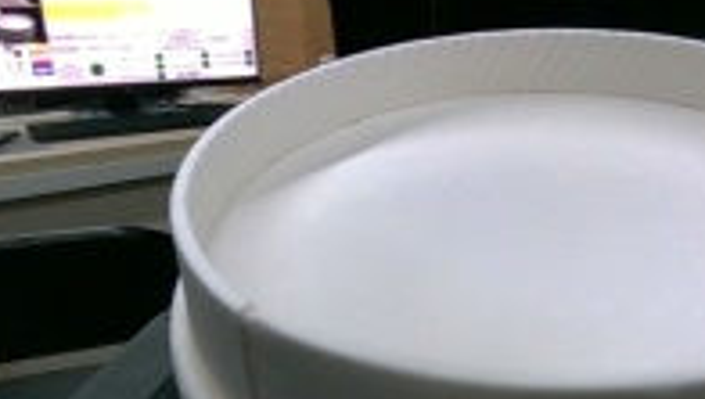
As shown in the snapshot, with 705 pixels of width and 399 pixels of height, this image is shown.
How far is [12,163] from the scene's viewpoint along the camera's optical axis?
56.26 inches

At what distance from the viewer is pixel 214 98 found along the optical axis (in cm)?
194.5

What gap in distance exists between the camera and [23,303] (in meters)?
0.912

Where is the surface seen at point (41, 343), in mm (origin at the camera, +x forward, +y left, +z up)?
(956, 361, -172)

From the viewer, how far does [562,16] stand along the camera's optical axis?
1.382 m

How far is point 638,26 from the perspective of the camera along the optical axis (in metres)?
1.263

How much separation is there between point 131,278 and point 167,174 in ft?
2.148

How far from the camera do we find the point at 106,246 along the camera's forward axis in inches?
35.31

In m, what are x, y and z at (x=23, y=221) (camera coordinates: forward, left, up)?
(1.446, 0.564, -0.043)

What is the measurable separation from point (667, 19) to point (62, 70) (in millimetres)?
1213

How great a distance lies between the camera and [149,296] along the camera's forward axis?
3.150 feet

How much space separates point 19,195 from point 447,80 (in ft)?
4.701

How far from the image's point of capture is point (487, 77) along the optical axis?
0.380 ft

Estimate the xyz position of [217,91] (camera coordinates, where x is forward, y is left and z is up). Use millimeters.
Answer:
(1978, 315, 253)

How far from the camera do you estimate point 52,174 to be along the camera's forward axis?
144.6 centimetres

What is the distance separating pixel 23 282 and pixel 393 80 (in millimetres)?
869
